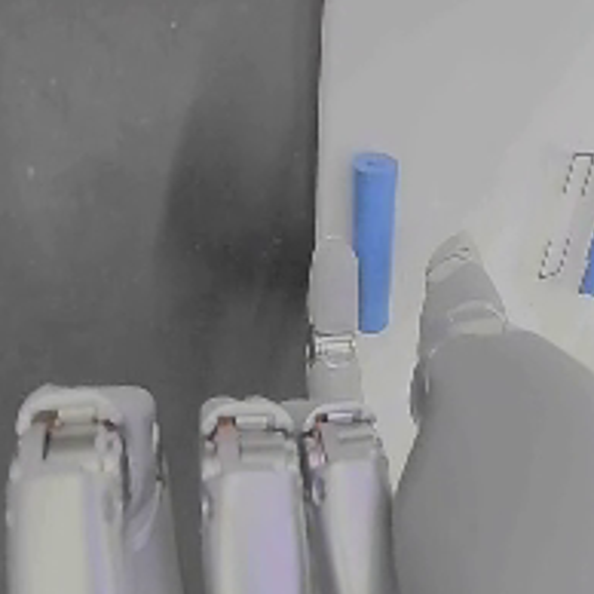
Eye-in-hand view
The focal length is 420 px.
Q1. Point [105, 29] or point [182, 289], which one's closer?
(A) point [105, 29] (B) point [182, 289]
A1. A

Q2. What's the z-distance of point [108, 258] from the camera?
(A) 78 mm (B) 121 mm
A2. B

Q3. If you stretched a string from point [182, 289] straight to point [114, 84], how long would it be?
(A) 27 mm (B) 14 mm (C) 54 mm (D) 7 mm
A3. C

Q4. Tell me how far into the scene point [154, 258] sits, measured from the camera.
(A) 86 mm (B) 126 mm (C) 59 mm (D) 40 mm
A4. B

